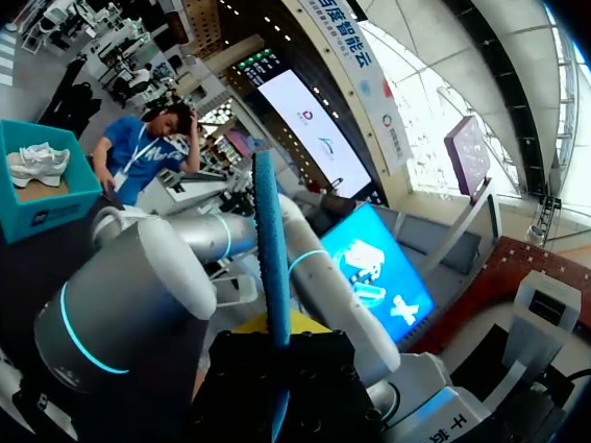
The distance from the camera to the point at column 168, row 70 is 4.8 m.
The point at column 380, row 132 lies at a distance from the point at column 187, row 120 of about 6.3 m.
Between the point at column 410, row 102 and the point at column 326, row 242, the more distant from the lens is the point at column 410, row 102.
